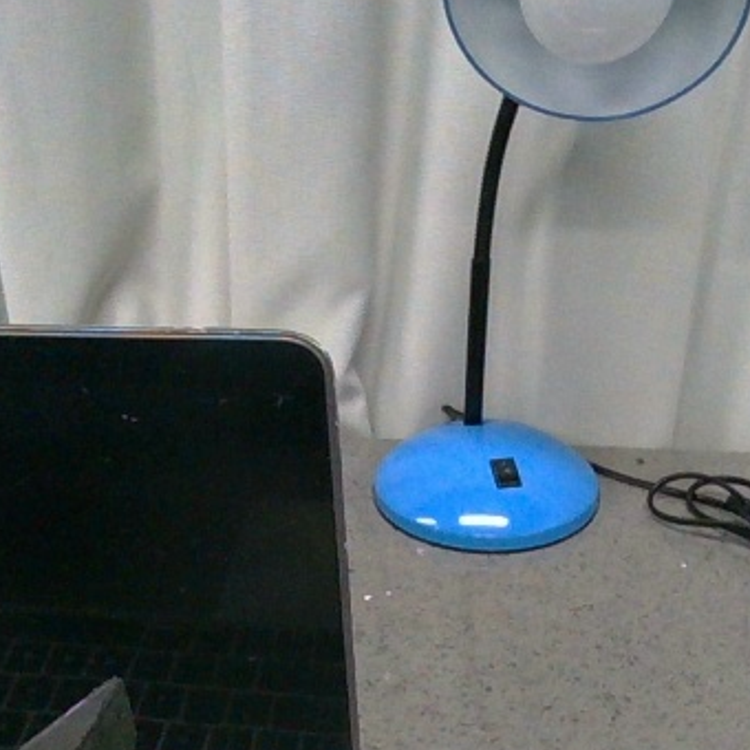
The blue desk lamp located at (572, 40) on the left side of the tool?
No.
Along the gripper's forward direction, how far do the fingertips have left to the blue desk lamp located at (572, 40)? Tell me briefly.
Approx. 30.8cm.
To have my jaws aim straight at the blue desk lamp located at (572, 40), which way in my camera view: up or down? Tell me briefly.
It's up.
